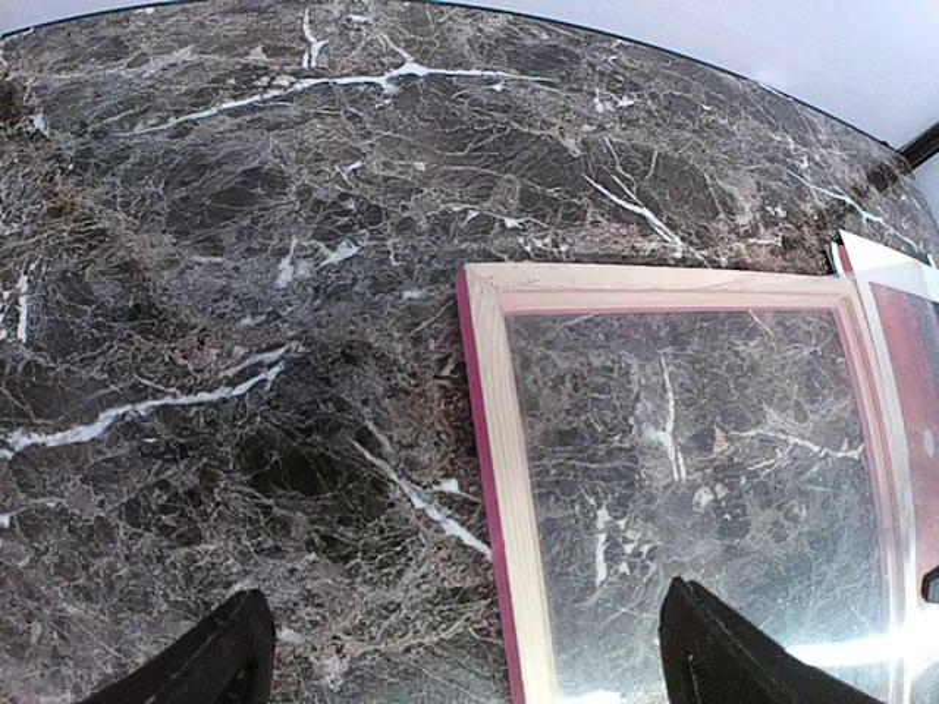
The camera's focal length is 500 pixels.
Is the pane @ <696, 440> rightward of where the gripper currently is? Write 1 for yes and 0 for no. 1
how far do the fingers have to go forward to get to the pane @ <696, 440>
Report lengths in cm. 15
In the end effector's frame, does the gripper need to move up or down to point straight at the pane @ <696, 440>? down
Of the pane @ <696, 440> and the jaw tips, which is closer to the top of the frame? the pane @ <696, 440>
